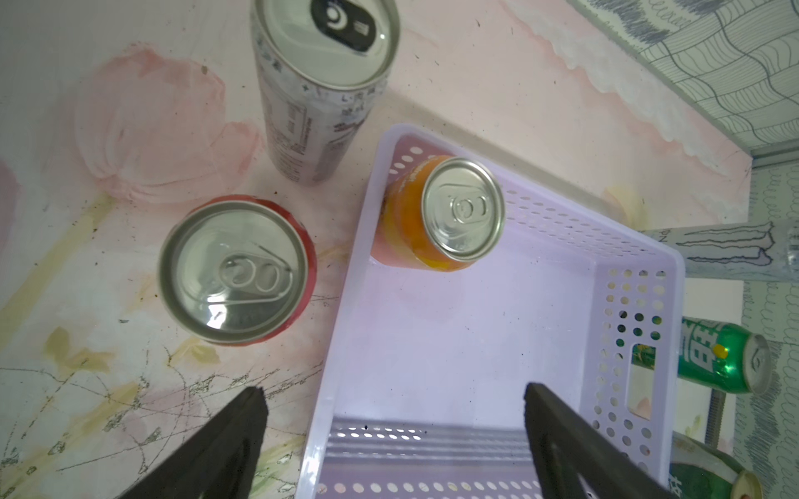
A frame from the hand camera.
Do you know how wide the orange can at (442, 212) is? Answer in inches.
2.9
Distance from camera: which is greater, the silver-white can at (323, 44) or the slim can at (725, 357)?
slim can
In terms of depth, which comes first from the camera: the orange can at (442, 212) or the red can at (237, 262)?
red can
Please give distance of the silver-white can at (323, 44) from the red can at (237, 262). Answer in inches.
3.4
